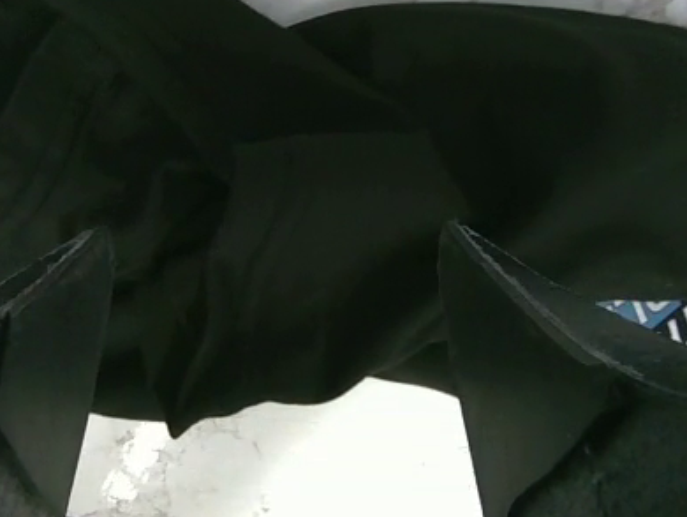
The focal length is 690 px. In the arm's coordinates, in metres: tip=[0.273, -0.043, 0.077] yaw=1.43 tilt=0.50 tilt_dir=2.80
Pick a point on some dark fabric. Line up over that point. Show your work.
Dark fabric: pixel (273, 173)
Spot straight below the gripper: (260, 180)
Offset right in the picture ≈ 0.003 m
Offset up in the picture ≈ 0.000 m
Picture right, in the arm's axes = (cos(yaw), sin(yaw)) = (cos(1.43), sin(1.43)) = (0.140, 0.990)
Picture up, in the arm's axes = (-sin(yaw), cos(yaw)) = (-0.990, 0.140)
Move = offset right · picture right + offset up · picture up = 0.003 · (0.140, 0.990) + 0.000 · (-0.990, 0.140) = (0.000, 0.003) m
Goal = tip + move = (0.273, -0.043) + (0.000, 0.003) = (0.273, -0.040) m
Length of the move = √(0.000² + 0.003²) = 0.003 m
Lined up before moving (within 0.02 m)? 0.003 < 0.02, so yes
